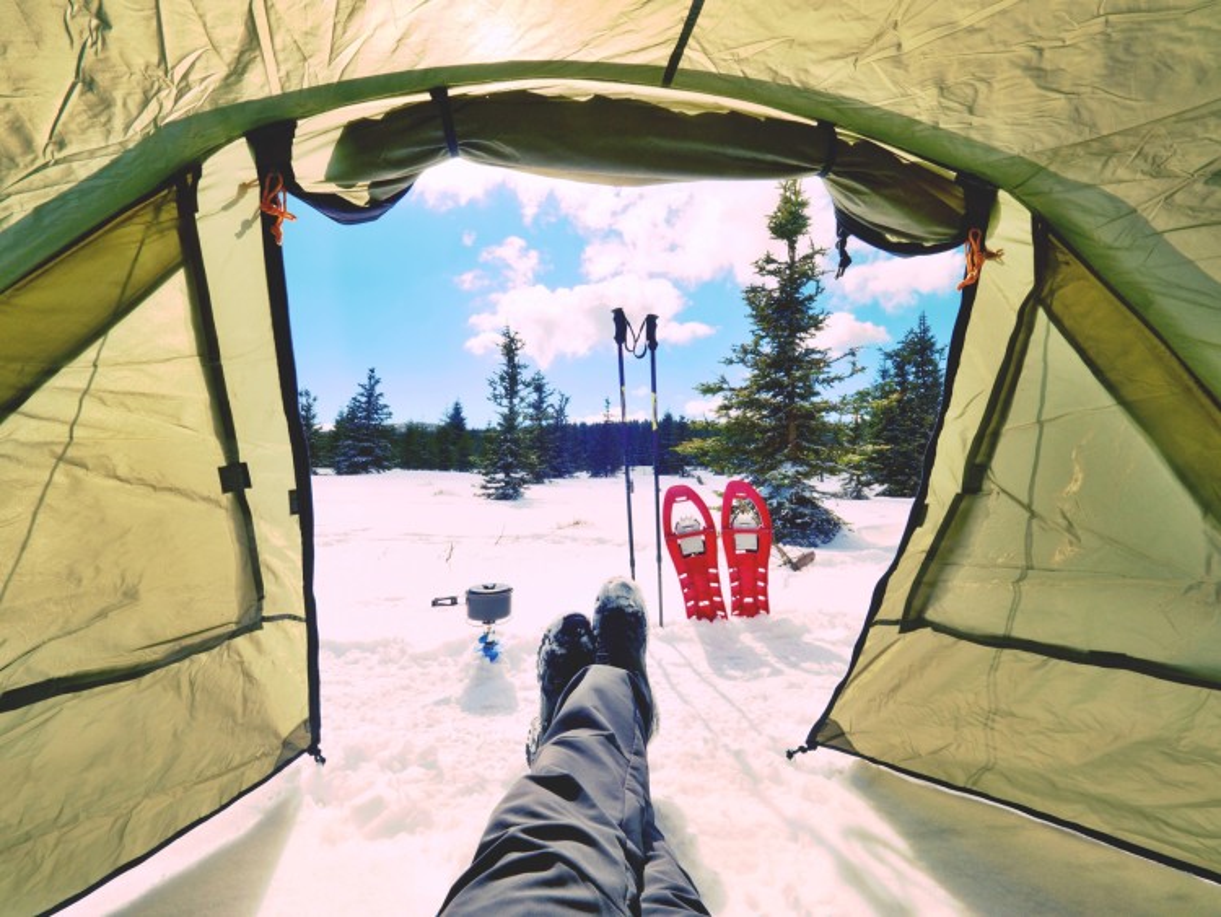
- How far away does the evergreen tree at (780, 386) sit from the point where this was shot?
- 4.71 m.
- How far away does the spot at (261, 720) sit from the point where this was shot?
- 1.27 m.
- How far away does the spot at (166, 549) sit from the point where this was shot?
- 1.14 m.
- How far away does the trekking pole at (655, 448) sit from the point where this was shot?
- 2.34 m.
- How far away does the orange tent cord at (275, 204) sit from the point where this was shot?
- 1.08 m.
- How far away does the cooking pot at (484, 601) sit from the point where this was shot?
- 1.76 m.
